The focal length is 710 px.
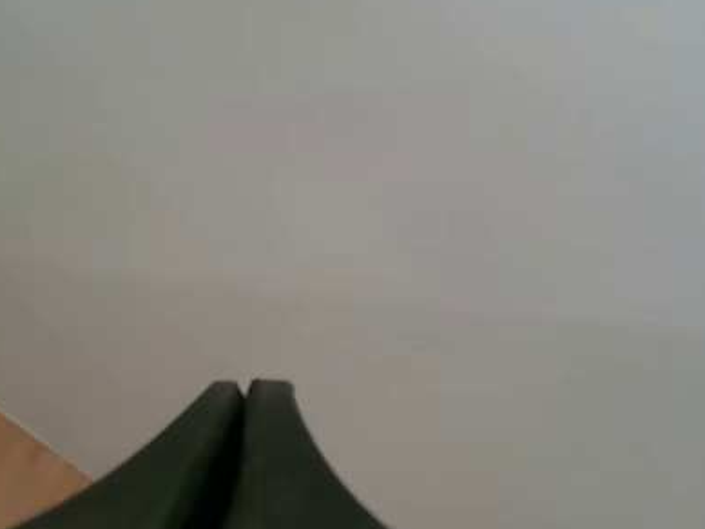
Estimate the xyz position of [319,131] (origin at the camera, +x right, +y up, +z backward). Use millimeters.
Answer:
(-18, 71, -370)

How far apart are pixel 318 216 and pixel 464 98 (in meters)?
0.110

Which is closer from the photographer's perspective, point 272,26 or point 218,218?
point 272,26

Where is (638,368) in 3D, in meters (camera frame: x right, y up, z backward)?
(0.157, -0.057, -0.395)

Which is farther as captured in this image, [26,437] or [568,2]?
[26,437]

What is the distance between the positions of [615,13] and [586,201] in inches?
3.65

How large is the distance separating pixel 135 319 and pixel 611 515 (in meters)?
0.340

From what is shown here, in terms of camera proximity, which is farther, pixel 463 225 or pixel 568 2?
pixel 463 225

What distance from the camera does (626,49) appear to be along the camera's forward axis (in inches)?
12.05

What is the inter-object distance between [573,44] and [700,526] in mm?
312

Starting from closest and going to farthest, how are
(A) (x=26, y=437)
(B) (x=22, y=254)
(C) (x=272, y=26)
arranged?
(C) (x=272, y=26) → (B) (x=22, y=254) → (A) (x=26, y=437)

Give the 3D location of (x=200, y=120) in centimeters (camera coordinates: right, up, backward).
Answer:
(-8.5, 8.1, -38.7)

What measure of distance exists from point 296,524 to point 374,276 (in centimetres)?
34.3

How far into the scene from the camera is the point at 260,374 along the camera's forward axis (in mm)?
481

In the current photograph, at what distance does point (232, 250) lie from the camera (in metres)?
0.431

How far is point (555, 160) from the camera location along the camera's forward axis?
0.343 m

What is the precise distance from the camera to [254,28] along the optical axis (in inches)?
13.67

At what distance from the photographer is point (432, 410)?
0.454 m

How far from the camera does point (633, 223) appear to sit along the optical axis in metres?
0.350

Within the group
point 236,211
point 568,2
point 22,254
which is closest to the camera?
point 568,2

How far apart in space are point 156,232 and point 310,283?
0.105 m

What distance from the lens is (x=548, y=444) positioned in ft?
1.452

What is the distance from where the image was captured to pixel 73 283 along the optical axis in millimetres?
491
